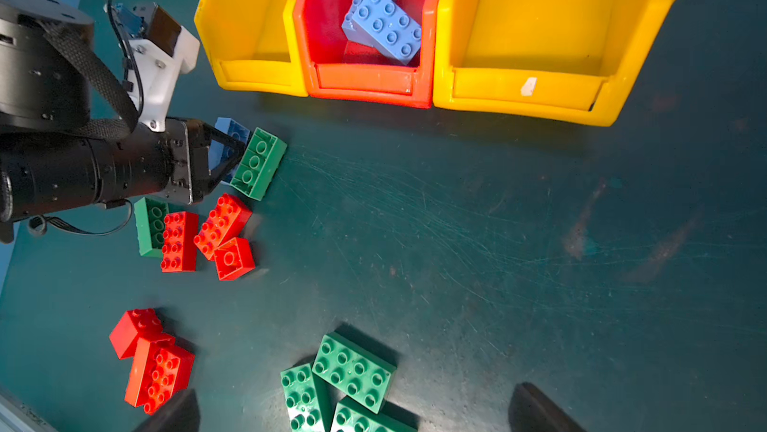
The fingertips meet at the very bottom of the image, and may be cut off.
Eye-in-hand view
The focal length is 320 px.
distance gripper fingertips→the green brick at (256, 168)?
Distance is 27.1 centimeters.

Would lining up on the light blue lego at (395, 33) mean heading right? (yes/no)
yes

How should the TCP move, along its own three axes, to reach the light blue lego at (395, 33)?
Go 5.0 centimeters right, 10.2 centimeters up and 24.7 centimeters forward.

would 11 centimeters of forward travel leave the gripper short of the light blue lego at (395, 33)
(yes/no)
yes

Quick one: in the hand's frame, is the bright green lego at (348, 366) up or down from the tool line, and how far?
Go 12.6 centimeters down.

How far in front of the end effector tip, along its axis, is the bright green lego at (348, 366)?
12.5 centimeters forward.

